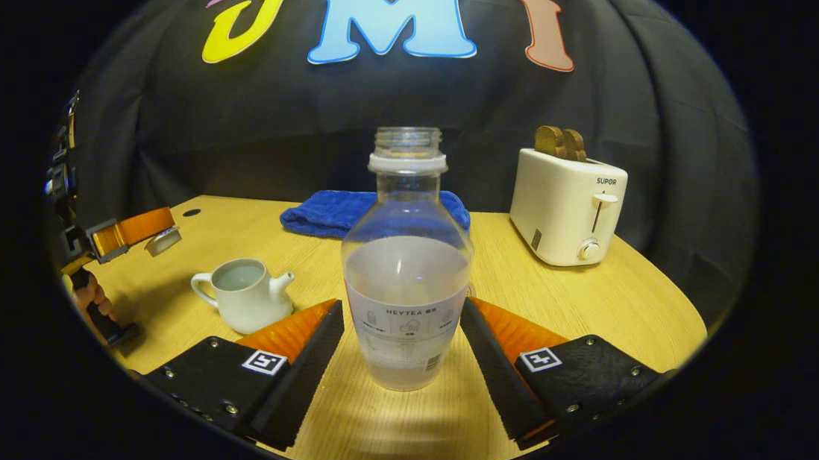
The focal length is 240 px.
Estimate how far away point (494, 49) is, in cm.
39.1
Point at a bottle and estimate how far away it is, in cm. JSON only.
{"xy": [406, 245], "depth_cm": 8.7}
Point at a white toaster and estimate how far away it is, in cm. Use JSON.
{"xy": [568, 191], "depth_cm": 23.9}
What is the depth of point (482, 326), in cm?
10.2
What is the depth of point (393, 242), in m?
0.088
